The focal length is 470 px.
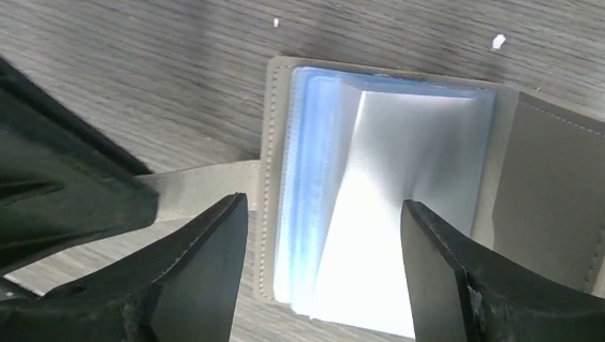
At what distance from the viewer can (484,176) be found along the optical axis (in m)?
0.15

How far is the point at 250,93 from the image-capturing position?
186 mm

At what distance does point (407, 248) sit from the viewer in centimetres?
13.7

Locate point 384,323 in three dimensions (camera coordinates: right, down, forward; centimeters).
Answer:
(3.2, 5.8, 17.7)

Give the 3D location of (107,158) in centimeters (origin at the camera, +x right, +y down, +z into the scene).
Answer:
(-6.1, -0.4, 15.0)

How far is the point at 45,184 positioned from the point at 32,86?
28mm

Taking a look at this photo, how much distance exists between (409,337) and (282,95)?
0.10m

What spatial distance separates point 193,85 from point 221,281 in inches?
3.89

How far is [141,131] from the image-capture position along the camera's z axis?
0.21 m

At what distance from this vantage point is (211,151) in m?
0.20

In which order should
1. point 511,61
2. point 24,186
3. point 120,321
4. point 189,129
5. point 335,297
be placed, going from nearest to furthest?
1. point 120,321
2. point 24,186
3. point 511,61
4. point 335,297
5. point 189,129

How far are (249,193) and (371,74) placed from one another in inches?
2.74

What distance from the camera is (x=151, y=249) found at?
0.10 metres

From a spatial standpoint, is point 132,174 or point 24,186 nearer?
point 24,186

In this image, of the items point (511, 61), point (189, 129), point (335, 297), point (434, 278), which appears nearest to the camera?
point (434, 278)

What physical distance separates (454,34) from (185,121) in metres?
0.11

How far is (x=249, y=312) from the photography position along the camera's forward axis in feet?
0.70

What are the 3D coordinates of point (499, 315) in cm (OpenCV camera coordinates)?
(2.8, 2.1, 6.5)

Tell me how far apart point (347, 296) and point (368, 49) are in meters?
0.09

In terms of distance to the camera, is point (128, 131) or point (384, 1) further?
point (128, 131)

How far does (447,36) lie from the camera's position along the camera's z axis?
0.516 feet

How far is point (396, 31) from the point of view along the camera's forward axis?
16.2 centimetres
